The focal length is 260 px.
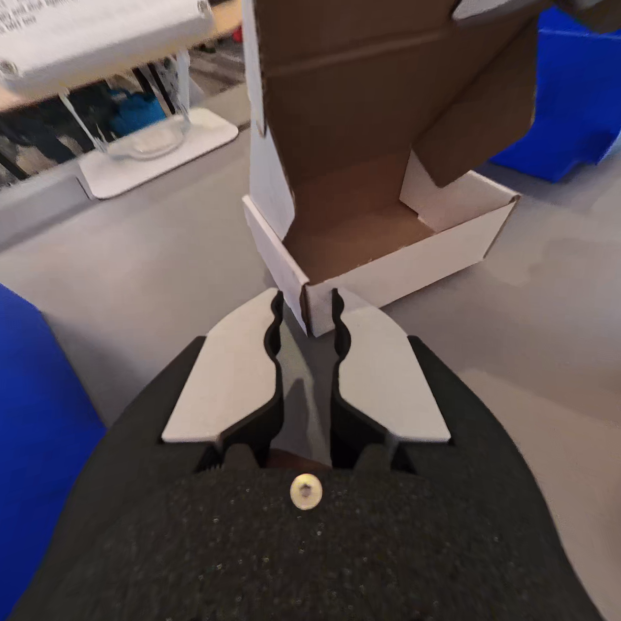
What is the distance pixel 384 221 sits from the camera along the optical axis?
0.235 meters

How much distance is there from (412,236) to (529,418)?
0.153 metres

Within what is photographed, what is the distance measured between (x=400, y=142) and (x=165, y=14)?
287 mm

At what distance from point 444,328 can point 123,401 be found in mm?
240

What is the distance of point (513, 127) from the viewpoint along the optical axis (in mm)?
139

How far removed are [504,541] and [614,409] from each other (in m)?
0.176

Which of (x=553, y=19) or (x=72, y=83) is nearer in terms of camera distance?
(x=72, y=83)

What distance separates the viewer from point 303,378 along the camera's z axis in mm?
182

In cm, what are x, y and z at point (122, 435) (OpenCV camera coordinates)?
(-4.5, 3.0, 6.2)

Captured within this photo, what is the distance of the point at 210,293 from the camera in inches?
9.30

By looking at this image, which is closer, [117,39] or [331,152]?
[331,152]

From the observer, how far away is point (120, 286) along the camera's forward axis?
25.6cm

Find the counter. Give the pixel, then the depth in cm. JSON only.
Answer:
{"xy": [134, 268], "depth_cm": 26.7}

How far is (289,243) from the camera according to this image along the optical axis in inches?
8.83

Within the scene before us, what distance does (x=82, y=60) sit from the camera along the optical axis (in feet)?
0.805

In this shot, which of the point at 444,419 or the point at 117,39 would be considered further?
the point at 117,39

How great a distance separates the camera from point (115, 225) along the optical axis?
1.028 ft

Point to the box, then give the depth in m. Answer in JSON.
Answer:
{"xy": [396, 278], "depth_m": 0.164}

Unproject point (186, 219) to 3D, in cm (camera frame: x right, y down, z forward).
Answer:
(-14.3, -10.5, 30.2)
